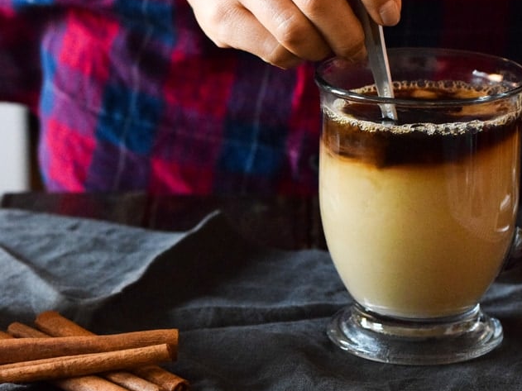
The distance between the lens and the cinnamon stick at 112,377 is 73.9 cm.
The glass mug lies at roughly 76.1 cm from the camera.
